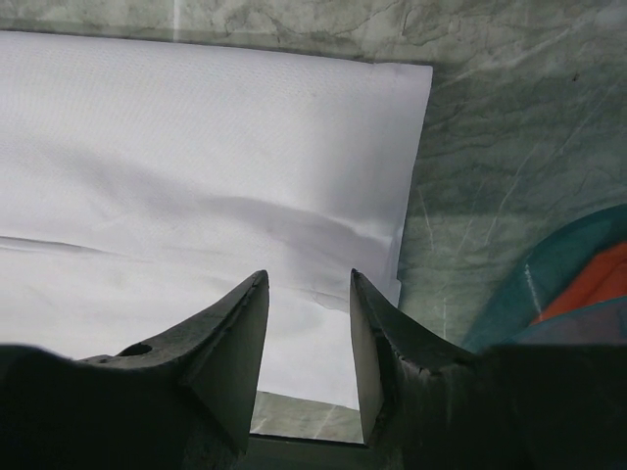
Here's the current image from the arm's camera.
measured depth of the white t-shirt at (196, 166):
17.1 cm
the spot at (163, 50) or the spot at (26, 279) nearer camera:
the spot at (163, 50)
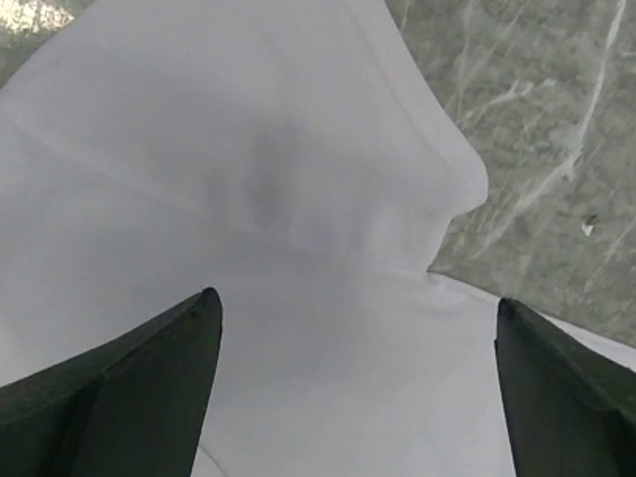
measured depth of the white cloth at (196, 141):
23.9 cm
the spot at (247, 100) or the spot at (91, 362) nearer camera:
the spot at (91, 362)
